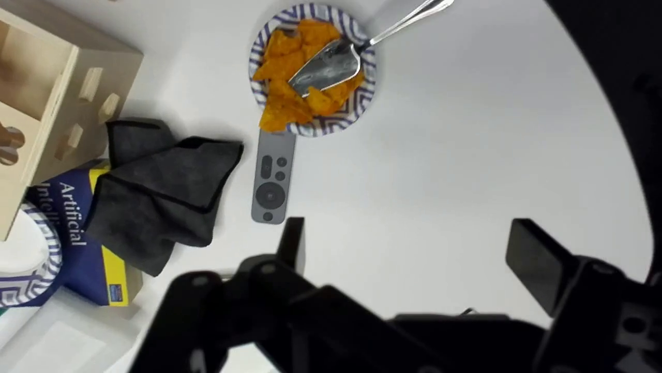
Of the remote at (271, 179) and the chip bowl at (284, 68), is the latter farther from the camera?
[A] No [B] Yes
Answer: A
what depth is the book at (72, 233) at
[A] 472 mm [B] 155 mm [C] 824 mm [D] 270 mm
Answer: A
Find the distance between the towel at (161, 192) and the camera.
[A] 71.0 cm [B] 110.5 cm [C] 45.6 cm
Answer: C
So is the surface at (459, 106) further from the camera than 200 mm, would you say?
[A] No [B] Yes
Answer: B
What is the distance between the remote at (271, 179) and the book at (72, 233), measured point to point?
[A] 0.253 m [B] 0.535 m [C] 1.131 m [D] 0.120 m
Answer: A
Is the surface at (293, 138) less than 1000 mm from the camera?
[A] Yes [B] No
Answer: A
